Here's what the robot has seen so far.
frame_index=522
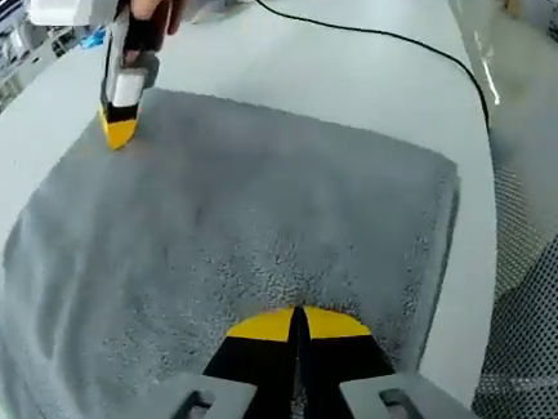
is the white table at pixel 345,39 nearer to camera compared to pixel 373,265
no
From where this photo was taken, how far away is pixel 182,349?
11.7 cm
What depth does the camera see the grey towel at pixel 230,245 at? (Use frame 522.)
13.9 cm
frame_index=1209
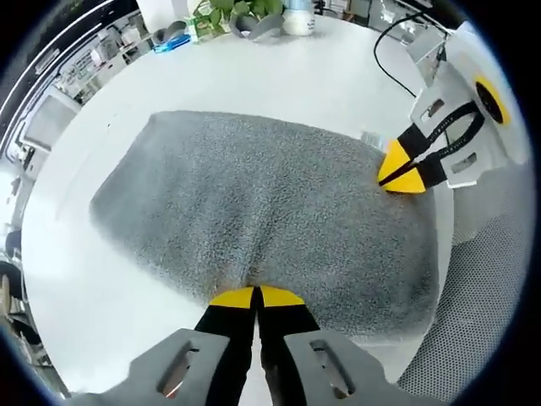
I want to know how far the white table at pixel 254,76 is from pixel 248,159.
18.8 cm
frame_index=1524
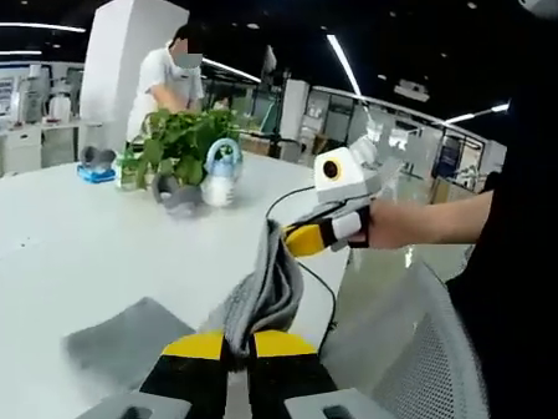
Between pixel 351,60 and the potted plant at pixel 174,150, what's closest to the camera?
the potted plant at pixel 174,150
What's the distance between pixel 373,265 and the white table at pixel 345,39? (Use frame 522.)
30.0 cm
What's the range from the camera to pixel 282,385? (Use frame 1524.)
6.4 cm
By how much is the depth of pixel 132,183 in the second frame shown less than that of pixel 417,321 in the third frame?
11.1 cm
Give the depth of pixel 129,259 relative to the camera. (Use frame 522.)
14.7 cm
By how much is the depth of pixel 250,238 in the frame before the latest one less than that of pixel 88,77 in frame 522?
26.6 cm
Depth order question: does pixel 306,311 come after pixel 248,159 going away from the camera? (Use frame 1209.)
no
